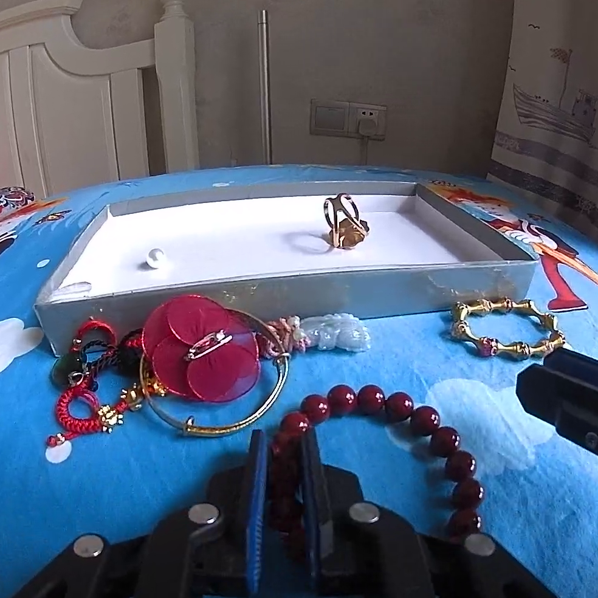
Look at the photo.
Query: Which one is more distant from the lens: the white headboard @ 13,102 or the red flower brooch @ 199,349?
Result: The white headboard.
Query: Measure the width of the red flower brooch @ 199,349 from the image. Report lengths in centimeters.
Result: 4.7 centimeters.
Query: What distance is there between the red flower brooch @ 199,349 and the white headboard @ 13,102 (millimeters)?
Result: 1072 millimeters.
